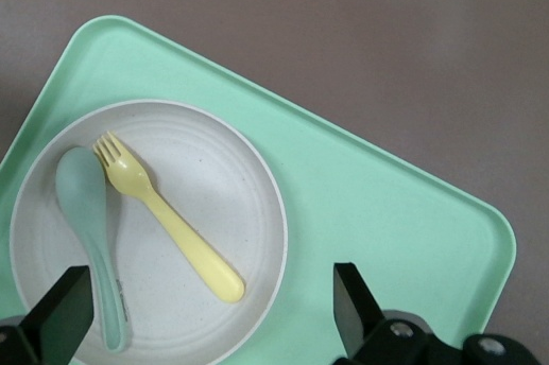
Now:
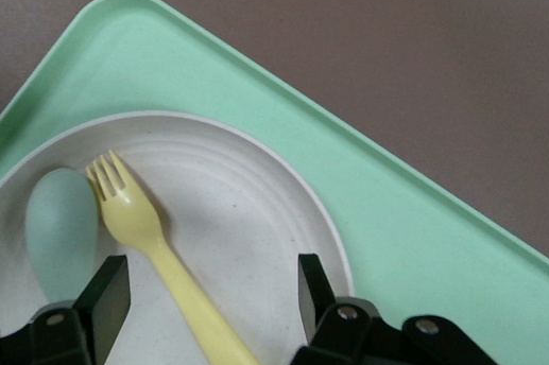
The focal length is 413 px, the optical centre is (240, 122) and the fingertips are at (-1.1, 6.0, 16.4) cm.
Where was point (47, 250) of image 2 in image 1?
[73, 204]
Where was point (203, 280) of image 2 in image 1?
[184, 214]
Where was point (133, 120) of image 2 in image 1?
[121, 108]
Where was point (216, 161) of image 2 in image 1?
[183, 131]
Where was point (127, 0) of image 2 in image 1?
[107, 22]
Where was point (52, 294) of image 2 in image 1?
[81, 233]
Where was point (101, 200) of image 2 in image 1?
[105, 166]
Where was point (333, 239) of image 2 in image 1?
[268, 175]
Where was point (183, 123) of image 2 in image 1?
[156, 106]
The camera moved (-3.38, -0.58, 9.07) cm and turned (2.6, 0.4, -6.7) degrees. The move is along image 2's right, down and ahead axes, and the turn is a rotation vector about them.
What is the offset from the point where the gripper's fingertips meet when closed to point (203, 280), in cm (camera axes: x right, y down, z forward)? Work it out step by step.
In image 1: (184, 214)
Lens distortion: small
With the camera's turn undone = (184, 214) rotated by (-2.6, -0.4, 6.7) degrees = (169, 226)
Disparity in y = 226 − 280 = -54 px
Pixels from centre = 226 − 122 = 104 px
Depth = (focal length × move down − pixels from centre × move ahead) ÷ disparity = (413 × (-0.58) − 104 × 9.07) ÷ (-54) = (-239.54 − 943.28) ÷ (-54) = -1182.82 ÷ (-54) = 21.9 cm
Right of the camera = (x − centre x) × depth ÷ focal length = (203 − 240) × 21.9 ÷ 413 = -2.0 cm
Down from the camera = (y − centre y) × depth ÷ focal length = (280 − 122) × 21.9 ÷ 413 = 8.4 cm
Offset = (right, down, depth) − fingertips = (-2.0, 8.4, 21.9) − (-1.1, 6.0, 16.4) = (-0.9, 2.4, 5.5) cm
Is that point where the fingertips would close? no
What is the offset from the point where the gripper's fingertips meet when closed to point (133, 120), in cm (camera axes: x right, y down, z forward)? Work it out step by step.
In image 1: (121, 108)
Lens distortion: small, but the shift is too small to rely on once the turn is undone
Depth by eye ≈ 21.0 cm
Right of the camera = (x − centre x) × depth ÷ focal length = (133 − 240) × 21.0 ÷ 413 = -5.4 cm
Down from the camera = (y − centre y) × depth ÷ focal length = (120 − 122) × 21.0 ÷ 413 = -0.1 cm
Offset = (right, down, depth) − fingertips = (-5.4, -0.1, 21.0) − (-1.1, 6.0, 16.4) = (-4.3, -6.1, 4.6) cm
Is that point where the fingertips would close? no
